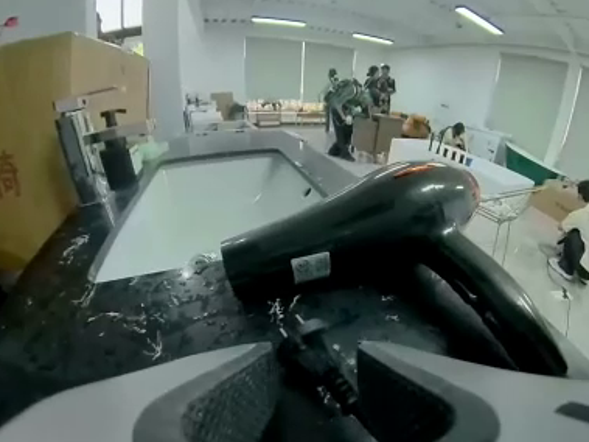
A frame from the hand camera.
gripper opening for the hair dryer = 58 mm.
